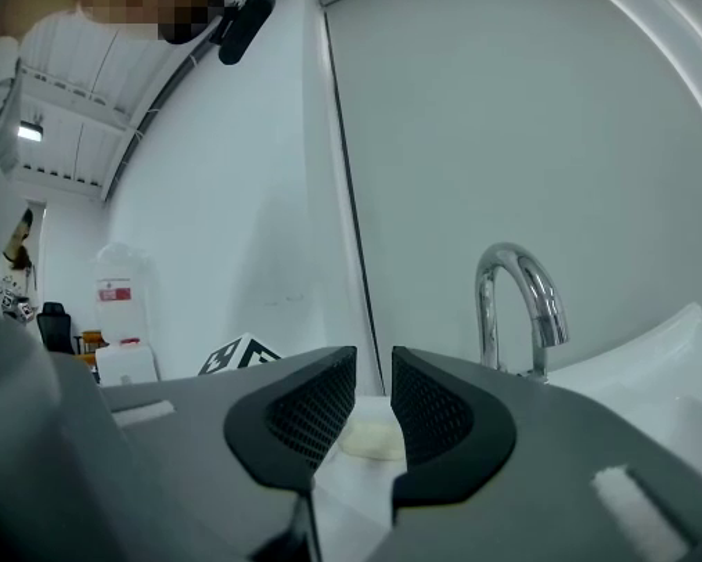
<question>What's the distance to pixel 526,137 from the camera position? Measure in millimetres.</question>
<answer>Around 323 mm</answer>
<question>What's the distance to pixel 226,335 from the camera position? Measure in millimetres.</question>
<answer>Around 532 mm</answer>
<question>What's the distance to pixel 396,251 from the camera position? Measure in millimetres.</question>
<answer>Around 476 mm</answer>
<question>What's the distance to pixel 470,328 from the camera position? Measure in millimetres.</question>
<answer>Around 413 mm</answer>
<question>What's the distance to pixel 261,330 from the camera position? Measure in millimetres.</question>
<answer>Around 471 mm</answer>
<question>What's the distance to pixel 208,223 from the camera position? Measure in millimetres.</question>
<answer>Around 563 mm</answer>
